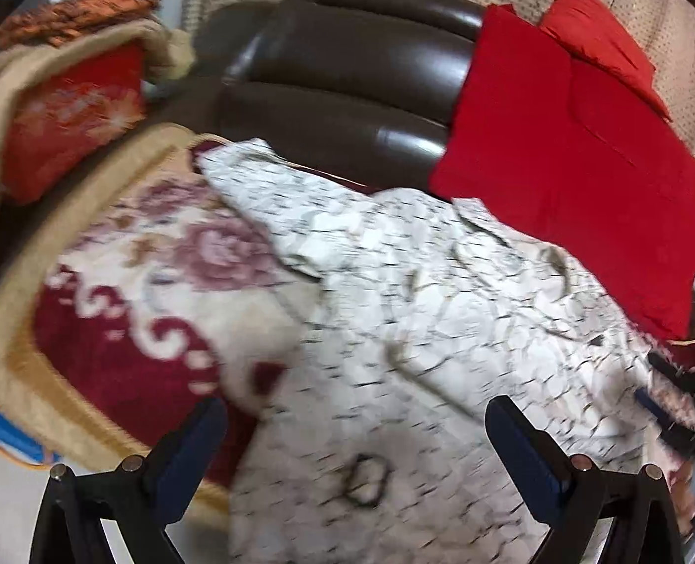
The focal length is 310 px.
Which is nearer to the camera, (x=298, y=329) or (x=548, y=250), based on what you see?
(x=298, y=329)

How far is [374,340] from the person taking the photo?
273 mm

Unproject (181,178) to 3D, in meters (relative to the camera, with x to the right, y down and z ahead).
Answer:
(-0.303, -0.197, 0.480)

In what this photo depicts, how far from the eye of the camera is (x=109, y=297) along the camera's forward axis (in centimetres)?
28.4

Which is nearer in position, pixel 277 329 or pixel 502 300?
pixel 277 329

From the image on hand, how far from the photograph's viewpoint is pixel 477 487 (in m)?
0.196

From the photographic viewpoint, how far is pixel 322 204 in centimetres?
39.7

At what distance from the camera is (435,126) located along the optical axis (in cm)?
54.5

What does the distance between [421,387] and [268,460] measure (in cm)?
14.7

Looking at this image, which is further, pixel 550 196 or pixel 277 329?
pixel 550 196

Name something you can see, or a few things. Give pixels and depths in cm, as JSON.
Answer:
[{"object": "floral blanket", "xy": [157, 277], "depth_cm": 31.5}, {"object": "dark leather sofa", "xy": [356, 68], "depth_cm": 54.7}]

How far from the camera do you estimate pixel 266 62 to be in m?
0.583

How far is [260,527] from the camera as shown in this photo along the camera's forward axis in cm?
17.1

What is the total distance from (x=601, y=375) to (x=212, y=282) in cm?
51.6

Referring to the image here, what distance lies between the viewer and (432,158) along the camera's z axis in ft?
1.796

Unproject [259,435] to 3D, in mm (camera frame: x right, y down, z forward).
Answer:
(-72, 123, 218)

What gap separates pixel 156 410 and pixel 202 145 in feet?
1.705

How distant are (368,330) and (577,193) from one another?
56.6 centimetres
